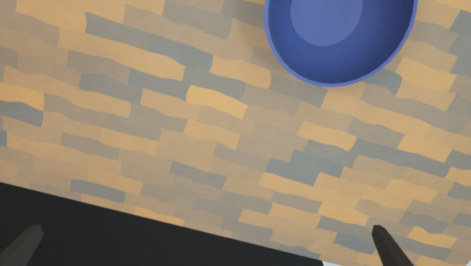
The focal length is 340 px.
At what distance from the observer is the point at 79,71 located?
315 mm

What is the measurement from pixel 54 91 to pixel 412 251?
43.8 cm

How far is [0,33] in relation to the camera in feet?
0.983

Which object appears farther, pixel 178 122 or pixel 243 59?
pixel 178 122

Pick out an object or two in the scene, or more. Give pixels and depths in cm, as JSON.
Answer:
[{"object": "bowl", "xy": [337, 37], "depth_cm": 30.1}]

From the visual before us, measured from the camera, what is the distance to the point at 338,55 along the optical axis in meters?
0.300

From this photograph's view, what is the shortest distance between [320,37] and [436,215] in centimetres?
25.3

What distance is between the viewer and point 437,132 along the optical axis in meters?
0.346

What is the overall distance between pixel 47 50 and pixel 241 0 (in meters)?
0.181

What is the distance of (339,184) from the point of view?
370 mm

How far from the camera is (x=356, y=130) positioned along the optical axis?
344mm

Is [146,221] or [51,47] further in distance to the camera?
[146,221]

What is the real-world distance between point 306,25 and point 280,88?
62 mm

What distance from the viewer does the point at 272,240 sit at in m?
0.400

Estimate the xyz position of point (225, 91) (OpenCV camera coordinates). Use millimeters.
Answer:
(-9, -40, 325)

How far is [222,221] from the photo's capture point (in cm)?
38.7

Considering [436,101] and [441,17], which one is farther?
[436,101]

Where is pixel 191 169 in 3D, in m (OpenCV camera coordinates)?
(-0.047, 0.039, 0.359)
